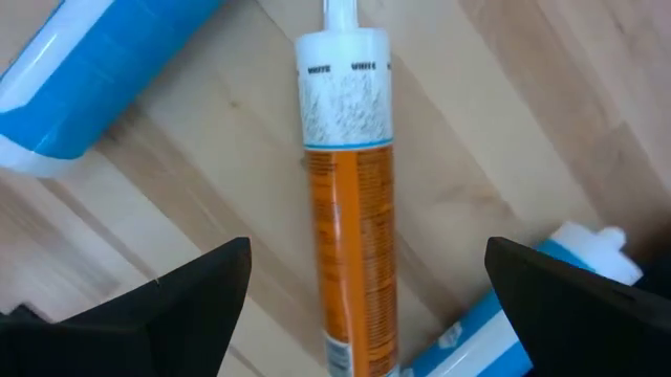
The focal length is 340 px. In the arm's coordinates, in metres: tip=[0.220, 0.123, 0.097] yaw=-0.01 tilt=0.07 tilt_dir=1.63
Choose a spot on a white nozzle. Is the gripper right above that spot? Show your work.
White nozzle: pixel (341, 19)
Going straight down, the gripper lands at: (359, 188)
Offset right in the picture ≈ -0.010 m
Offset up in the picture ≈ 0.082 m
Picture right, in the arm's axes = (cos(yaw), sin(yaw)) = (cos(-0.01), sin(-0.01)) = (1.000, -0.010)
Picture up, in the arm's axes = (-sin(yaw), cos(yaw)) = (0.010, 1.000)
Move = offset right * picture right + offset up * picture up = -0.010 * (1.000, -0.010) + 0.082 * (0.010, 1.000) = (-0.009, 0.082) m
New position = tip + move = (0.220, 0.123) + (-0.009, 0.082) = (0.211, 0.205) m
Distance to move = sqrt((-0.009)^2 + 0.082^2) = 0.082 m
Lined up (within 0.02 m)? 0.082 >= 0.02, so no
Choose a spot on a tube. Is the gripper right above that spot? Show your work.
Tube: pixel (343, 53)
Going straight down, the gripper lands at: (359, 188)
Offset right in the picture ≈ -0.009 m
Offset up in the picture ≈ 0.065 m
Picture right, in the arm's axes = (cos(yaw), sin(yaw)) = (cos(-0.01), sin(-0.01)) = (1.000, -0.010)
Picture up, in the arm's axes = (-sin(yaw), cos(yaw)) = (0.010, 1.000)
Move = offset right * picture right + offset up * picture up = -0.009 * (1.000, -0.010) + 0.065 * (0.010, 1.000) = (-0.008, 0.065) m
New position = tip + move = (0.220, 0.123) + (-0.008, 0.065) = (0.212, 0.188) m
Distance to move = sqrt((-0.008)^2 + 0.065^2) = 0.065 m
Lined up (within 0.02 m)? 0.065 >= 0.02, so no
